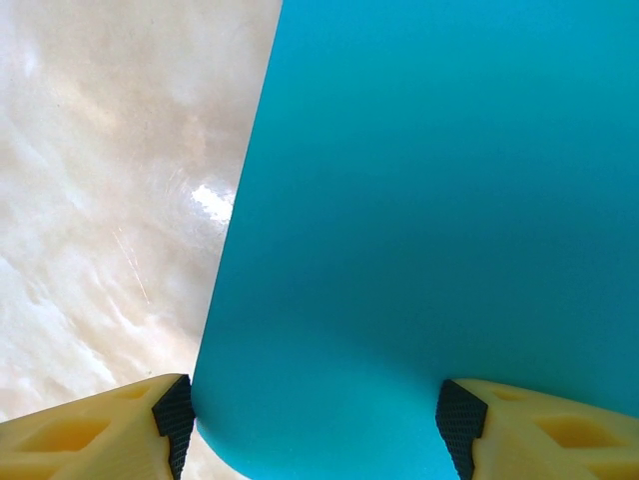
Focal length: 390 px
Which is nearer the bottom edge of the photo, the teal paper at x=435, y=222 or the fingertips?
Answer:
the fingertips
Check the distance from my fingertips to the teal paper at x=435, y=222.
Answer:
4.8 centimetres
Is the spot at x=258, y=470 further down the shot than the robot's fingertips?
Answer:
yes
